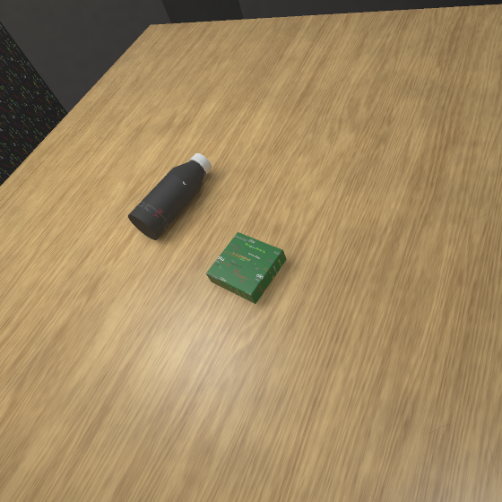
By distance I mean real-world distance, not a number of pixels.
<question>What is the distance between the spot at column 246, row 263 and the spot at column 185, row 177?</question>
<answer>About 0.159 m.</answer>
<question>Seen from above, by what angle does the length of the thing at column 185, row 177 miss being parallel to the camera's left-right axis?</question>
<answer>About 54 deg.</answer>
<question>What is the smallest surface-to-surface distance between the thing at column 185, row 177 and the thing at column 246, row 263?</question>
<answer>About 0.098 m.</answer>
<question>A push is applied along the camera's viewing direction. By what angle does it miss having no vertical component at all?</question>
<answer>About 51 deg.</answer>
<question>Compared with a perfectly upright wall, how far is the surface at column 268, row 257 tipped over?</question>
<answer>About 90 deg.</answer>
